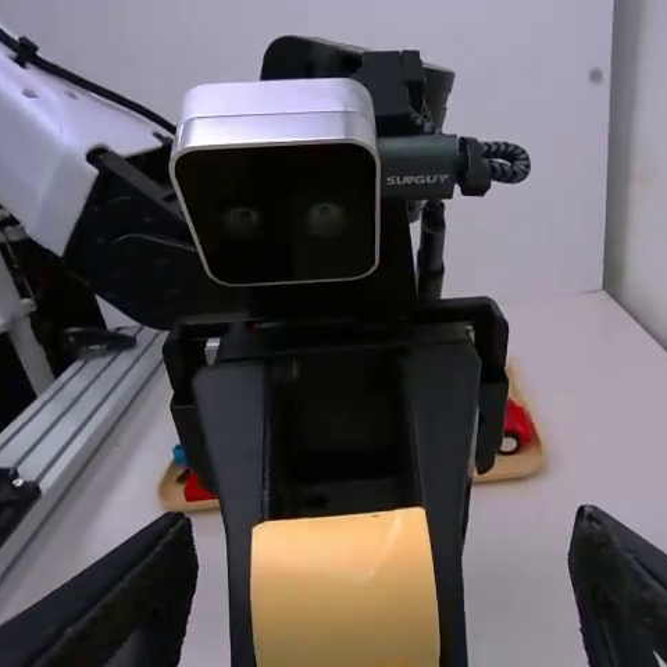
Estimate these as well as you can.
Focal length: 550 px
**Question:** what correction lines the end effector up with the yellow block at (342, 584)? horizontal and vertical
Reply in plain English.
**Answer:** I'd say 0.7 cm to the left and 0.5 cm down.

